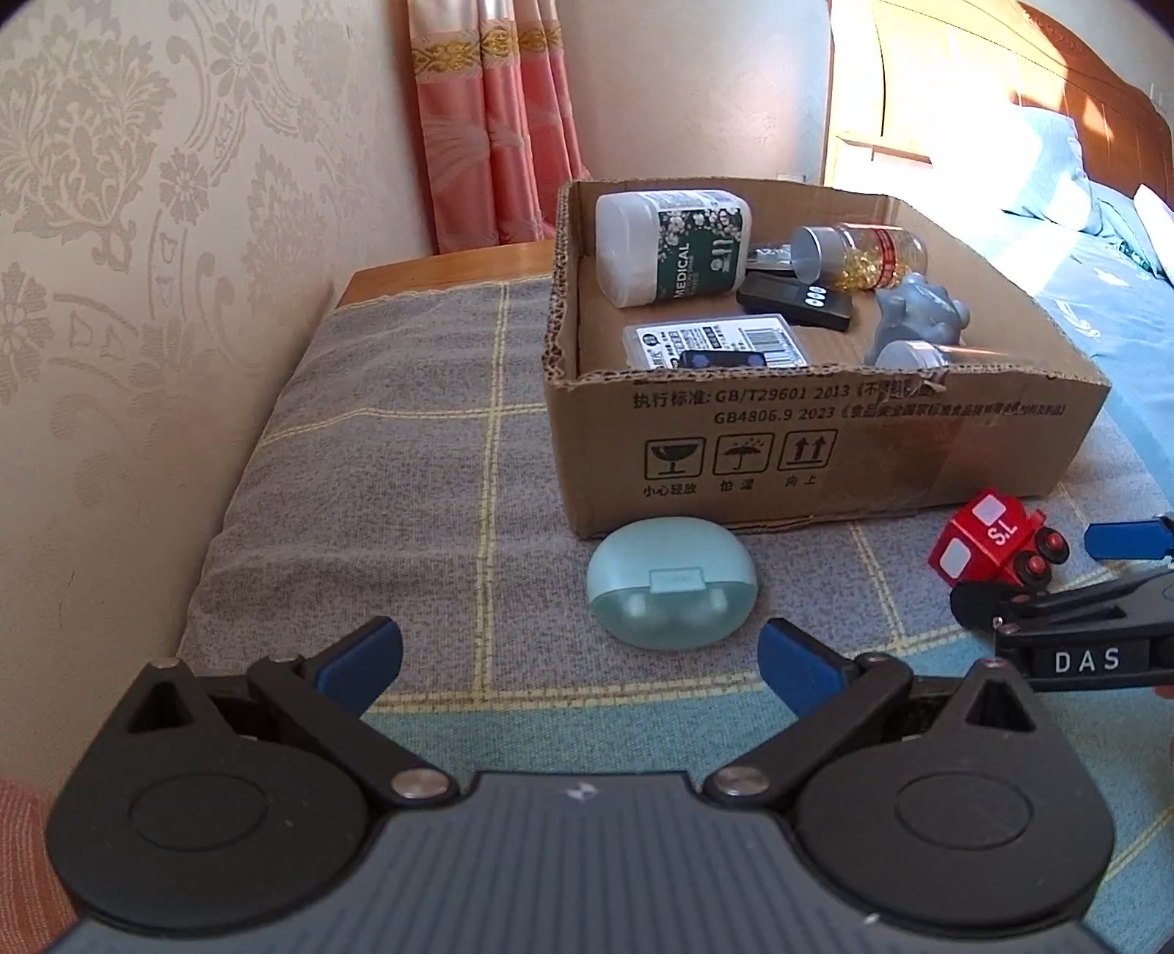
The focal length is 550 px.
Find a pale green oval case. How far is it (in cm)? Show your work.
Position in the image: (671, 584)
Opposite edges: (586, 588), (756, 578)
Apparent span = sqrt((756 - 586)^2 + (588 - 578)^2) = 170 px
True span ≈ 5.8 cm
Distance from the camera = focal length * true span / apparent span = 550 * 5.8 / 170 = 18.8 cm
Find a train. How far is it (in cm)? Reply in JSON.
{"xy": [990, 547], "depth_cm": 16.3}
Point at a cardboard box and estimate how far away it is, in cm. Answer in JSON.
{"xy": [807, 448], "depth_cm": 17.8}
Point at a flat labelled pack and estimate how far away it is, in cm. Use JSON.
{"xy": [715, 342], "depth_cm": 25.2}
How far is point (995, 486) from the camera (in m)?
0.195
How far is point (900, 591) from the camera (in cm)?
18.8
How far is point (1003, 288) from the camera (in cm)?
22.2
